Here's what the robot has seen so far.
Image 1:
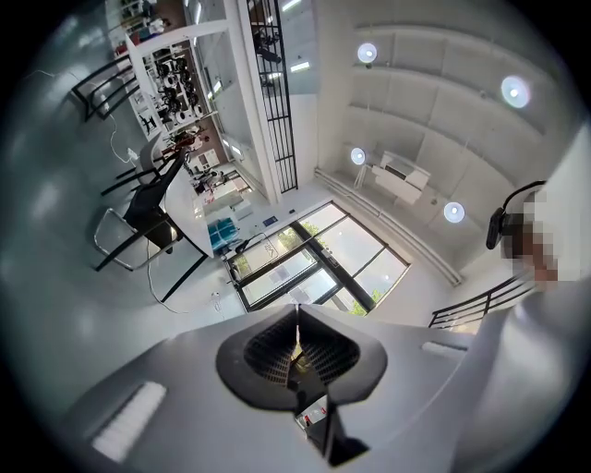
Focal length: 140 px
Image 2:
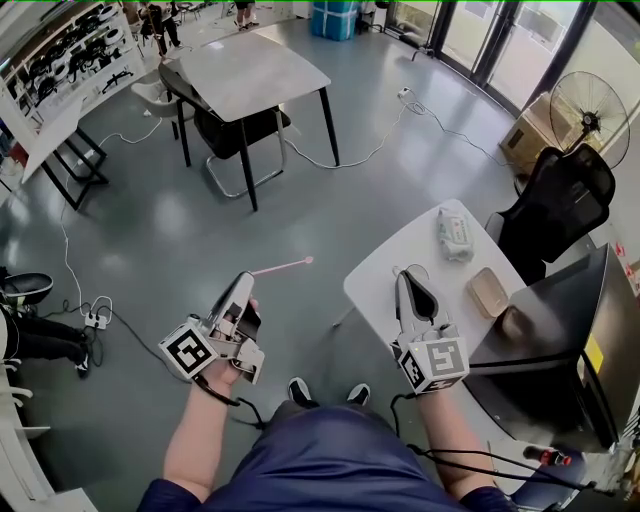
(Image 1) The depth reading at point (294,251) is 4.06 meters.
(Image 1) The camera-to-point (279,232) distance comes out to 4.60 meters.
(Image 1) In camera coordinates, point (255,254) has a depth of 4.19 meters.
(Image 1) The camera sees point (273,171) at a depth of 4.04 meters.
